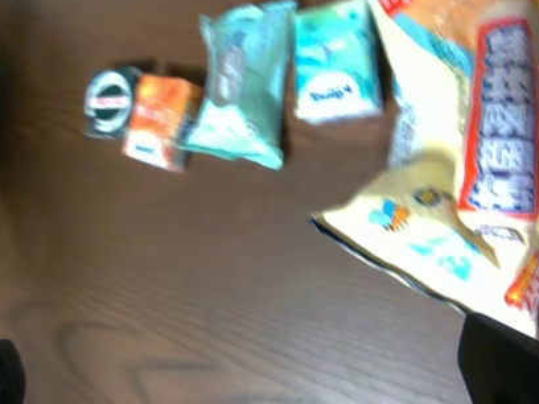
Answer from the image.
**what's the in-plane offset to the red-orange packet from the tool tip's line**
Left by 2.0 inches and up by 0.3 inches

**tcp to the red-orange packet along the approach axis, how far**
11.1 inches

